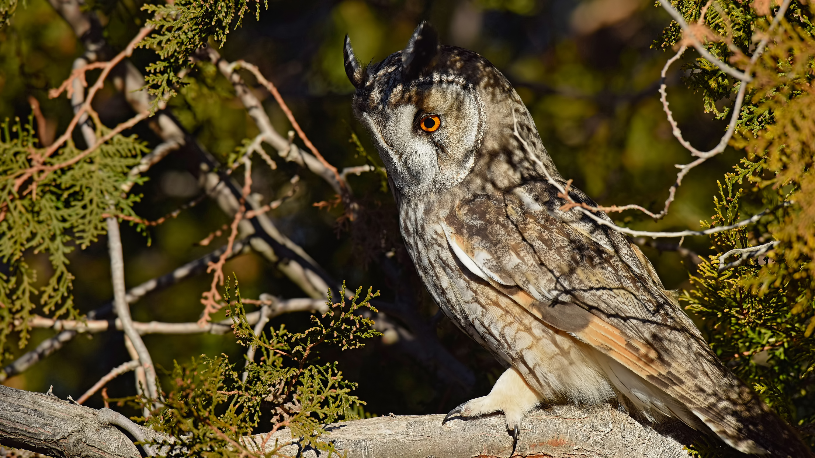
1. Point (577, 310) or point (5, 221): which one is nearer the camera?
point (577, 310)
2. the depth at the owl at (536, 257)? A rough figure will do. Write numbers in words.
three hundred eighty-one millimetres
3. Tell me how far into the scene point (591, 331) sits, measured from the camera. A rough figure will do. Write numbers in words.
three hundred sixty-eight millimetres
4. Is point (391, 80) nearer than 160 millimetres to the camera or not? Return a boolean.
false
5. How far apart are the owl at (536, 257) and point (5, 221) in real space, point to point? A rough figure will do. Write numbers in words.
three hundred forty-eight millimetres
6. Distance between point (391, 80) and point (591, 331) please
A rough figure will do. Write numbers in words.
one hundred eighty-three millimetres
